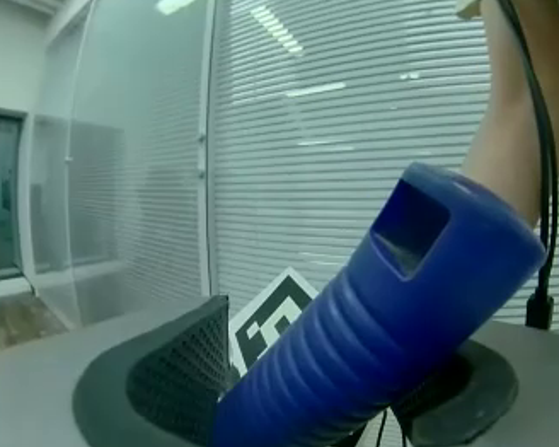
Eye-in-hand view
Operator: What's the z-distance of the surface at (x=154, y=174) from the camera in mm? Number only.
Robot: 911
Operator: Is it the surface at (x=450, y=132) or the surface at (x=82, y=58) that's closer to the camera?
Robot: surface at (x=450, y=132)
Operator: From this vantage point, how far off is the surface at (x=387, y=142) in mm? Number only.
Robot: 531
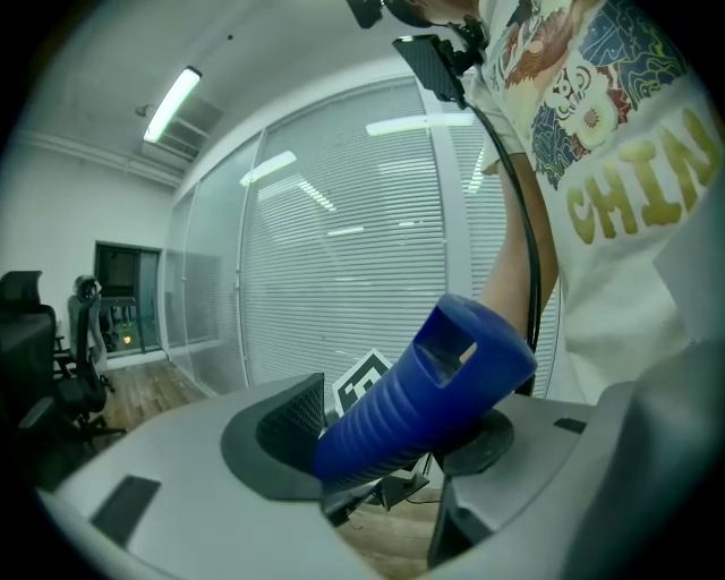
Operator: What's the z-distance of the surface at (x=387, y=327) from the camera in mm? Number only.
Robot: 689
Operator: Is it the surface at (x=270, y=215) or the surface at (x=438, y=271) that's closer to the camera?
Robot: surface at (x=438, y=271)
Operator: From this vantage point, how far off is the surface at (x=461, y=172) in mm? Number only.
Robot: 595
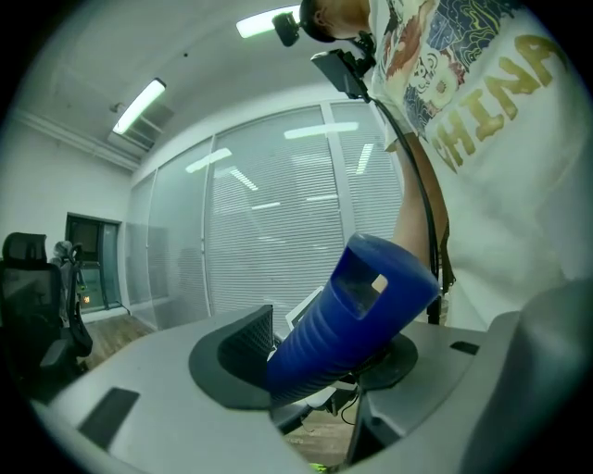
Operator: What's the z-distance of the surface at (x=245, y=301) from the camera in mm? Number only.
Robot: 1027
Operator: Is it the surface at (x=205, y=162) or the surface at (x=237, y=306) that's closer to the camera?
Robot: surface at (x=237, y=306)
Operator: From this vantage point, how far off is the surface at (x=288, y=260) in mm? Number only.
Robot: 995
